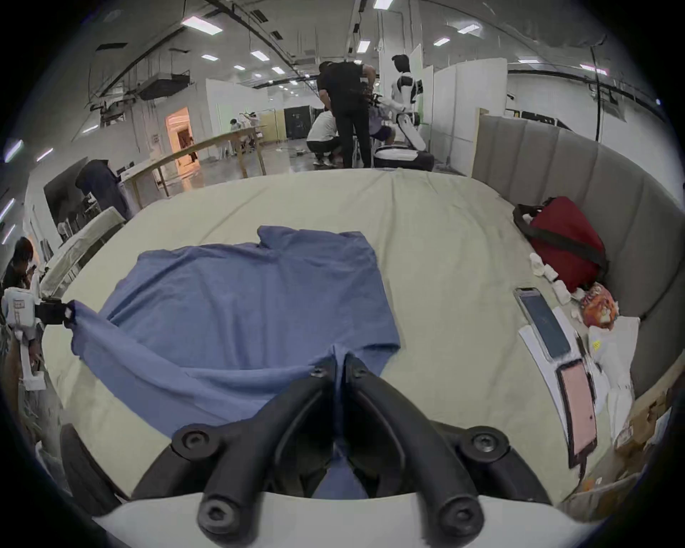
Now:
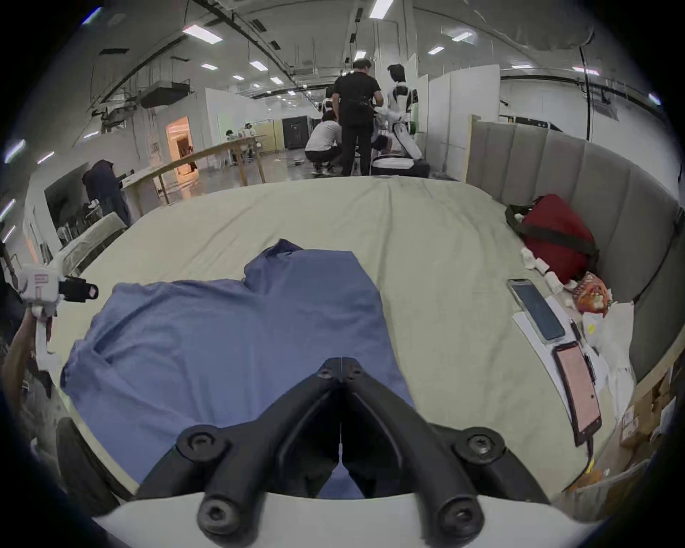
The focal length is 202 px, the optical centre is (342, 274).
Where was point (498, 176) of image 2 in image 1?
[505, 172]
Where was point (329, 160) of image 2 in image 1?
[331, 150]
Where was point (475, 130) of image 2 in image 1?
[483, 124]
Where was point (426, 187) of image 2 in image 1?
[430, 181]
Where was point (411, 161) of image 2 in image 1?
[415, 152]
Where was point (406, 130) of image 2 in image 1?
[411, 121]
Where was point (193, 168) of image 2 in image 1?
[193, 159]
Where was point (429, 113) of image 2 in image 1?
[433, 105]
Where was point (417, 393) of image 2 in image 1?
hidden
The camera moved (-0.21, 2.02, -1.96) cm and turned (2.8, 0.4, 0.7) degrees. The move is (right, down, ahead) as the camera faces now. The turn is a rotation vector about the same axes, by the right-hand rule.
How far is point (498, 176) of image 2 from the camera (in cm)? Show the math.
Match in image 1: (505, 172)
Lens distortion: too large to triangulate
Depth by eye ~ 59.1 cm
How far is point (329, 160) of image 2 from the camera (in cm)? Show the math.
Match in image 1: (331, 150)
Lens distortion: too large to triangulate
Depth by eye ~ 251.7 cm
